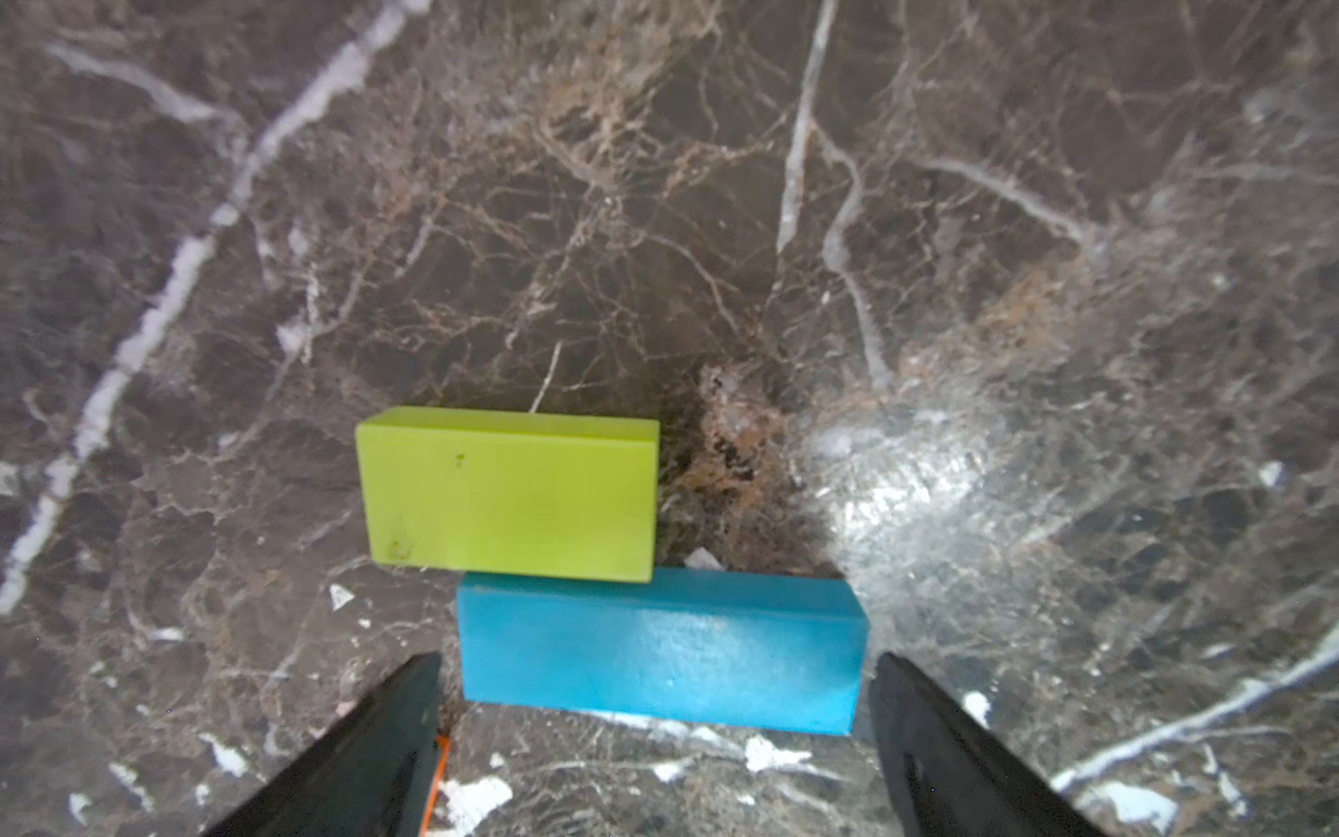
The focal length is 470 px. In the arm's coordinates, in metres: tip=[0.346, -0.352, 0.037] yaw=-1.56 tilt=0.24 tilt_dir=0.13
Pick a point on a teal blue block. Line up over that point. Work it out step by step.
Teal blue block: at (741, 649)
Spot straight below the gripper: (657, 651)
Gap right in the image ≈ 0.018 m
Gap up in the image ≈ 0.002 m
Image right, in the arm's axes = (cos(yaw), sin(yaw)) = (cos(-1.56), sin(-1.56)) = (0.011, -1.000)
Image up, in the arm's axes = (-sin(yaw), cos(yaw)) = (1.000, 0.011)
Move = gap right × image right + gap up × image up = 0.018 × (0.011, -1.000) + 0.002 × (1.000, 0.011) = (0.002, -0.018) m
Target = tip + move = (0.346, -0.352) + (0.002, -0.018) = (0.348, -0.370) m
Length of the move = √(0.002² + (-0.018)²) = 0.018 m
Lined up before the move (within 0.02 m)? 0.018 < 0.02, so yes
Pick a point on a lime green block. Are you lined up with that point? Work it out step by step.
Lime green block: at (495, 492)
Spot straight below the gripper: (657, 651)
Gap right in the image ≈ -0.034 m
Gap up in the image ≈ 0.035 m
Image right, in the arm's axes = (cos(yaw), sin(yaw)) = (cos(-1.56), sin(-1.56)) = (0.011, -1.000)
Image up, in the arm's axes = (-sin(yaw), cos(yaw)) = (1.000, 0.011)
Move = gap right × image right + gap up × image up = -0.034 × (0.011, -1.000) + 0.035 × (1.000, 0.011) = (0.035, 0.034) m
Target = tip + move = (0.346, -0.352) + (0.035, 0.034) = (0.381, -0.318) m
Length of the move = √(0.035² + 0.034²) = 0.049 m
Lined up (within 0.02 m)? 0.049 ≥ 0.02, so no
